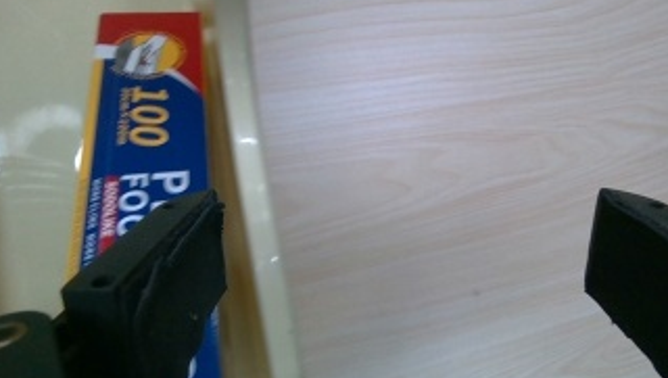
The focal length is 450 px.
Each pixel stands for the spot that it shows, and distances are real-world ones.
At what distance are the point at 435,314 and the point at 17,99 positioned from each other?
0.304m

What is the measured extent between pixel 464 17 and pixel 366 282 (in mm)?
210

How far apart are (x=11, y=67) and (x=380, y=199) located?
242mm

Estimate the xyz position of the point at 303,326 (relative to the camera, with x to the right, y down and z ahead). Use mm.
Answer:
(-20, 93, 310)

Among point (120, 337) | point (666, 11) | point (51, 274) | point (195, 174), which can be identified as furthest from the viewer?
point (666, 11)

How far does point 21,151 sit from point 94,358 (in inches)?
10.45

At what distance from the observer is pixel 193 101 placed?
0.685ft

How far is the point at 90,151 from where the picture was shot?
0.192m

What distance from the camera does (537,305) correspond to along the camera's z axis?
0.344 meters

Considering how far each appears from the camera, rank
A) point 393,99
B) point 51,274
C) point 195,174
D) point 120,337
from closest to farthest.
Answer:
point 120,337 → point 195,174 → point 51,274 → point 393,99

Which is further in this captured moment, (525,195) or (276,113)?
(525,195)

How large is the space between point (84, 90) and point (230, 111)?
0.174 m

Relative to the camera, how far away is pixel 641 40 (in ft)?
1.200

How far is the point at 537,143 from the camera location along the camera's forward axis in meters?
0.346

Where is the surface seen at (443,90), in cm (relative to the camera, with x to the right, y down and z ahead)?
(8.1, -7.3, 33.0)

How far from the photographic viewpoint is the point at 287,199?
308 millimetres

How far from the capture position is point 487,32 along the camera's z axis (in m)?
0.338

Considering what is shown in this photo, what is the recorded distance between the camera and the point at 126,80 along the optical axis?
0.694 ft

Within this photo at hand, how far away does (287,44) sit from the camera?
1.012 ft

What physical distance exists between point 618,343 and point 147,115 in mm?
387

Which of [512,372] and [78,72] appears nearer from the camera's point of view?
[78,72]

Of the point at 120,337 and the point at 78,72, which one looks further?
the point at 78,72

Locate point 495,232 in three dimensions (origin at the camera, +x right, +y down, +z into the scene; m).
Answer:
(0.123, 0.033, 0.338)
